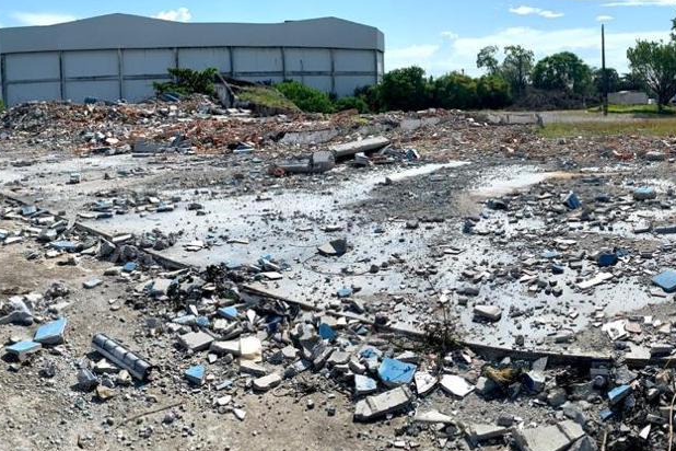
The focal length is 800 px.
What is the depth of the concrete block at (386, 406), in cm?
383.4
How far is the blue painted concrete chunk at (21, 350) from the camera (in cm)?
459.4
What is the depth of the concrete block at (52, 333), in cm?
475.0
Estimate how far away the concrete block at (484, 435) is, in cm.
354.5
